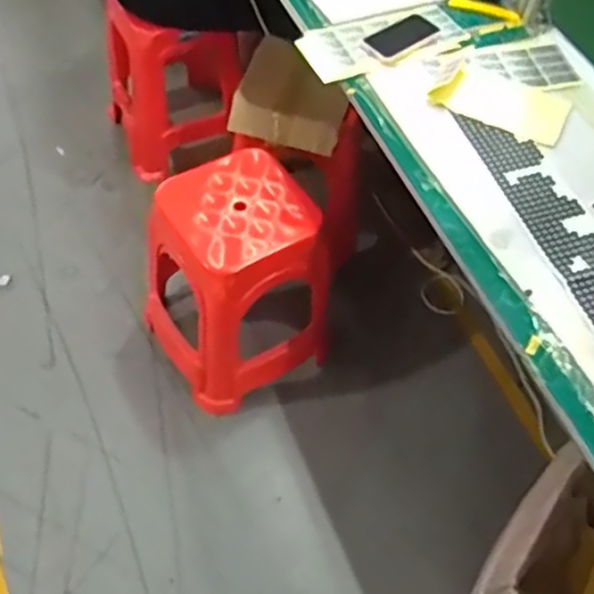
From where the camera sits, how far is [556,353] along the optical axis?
2.878 feet

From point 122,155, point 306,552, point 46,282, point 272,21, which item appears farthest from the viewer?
point 122,155

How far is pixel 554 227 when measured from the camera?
39.24 inches

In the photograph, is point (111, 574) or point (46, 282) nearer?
point (111, 574)

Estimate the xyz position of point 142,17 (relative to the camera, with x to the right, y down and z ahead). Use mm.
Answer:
(-400, -723, 1761)

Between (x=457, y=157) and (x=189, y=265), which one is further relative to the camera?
(x=189, y=265)

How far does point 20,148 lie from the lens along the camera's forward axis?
206.0 centimetres

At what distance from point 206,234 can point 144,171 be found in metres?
0.776

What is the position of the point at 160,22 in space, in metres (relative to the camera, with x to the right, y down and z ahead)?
(-0.353, -0.707, 1.754)

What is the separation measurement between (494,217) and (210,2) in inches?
40.11

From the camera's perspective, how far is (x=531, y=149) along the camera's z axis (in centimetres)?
108.2

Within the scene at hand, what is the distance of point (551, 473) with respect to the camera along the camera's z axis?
1.187 metres

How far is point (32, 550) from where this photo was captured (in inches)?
54.74

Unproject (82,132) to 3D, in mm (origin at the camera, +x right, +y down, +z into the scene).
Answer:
(-655, -503, 2087)

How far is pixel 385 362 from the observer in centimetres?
174.6

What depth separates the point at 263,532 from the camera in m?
1.486

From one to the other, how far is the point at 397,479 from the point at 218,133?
3.522 feet

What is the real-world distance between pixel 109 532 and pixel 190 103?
4.356 ft

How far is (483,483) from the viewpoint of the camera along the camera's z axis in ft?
4.932

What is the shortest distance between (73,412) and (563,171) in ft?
3.796

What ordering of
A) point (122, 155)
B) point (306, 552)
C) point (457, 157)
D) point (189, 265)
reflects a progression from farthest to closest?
point (122, 155), point (306, 552), point (189, 265), point (457, 157)

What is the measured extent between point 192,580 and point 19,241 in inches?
40.44

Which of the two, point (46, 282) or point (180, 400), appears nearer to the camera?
point (180, 400)
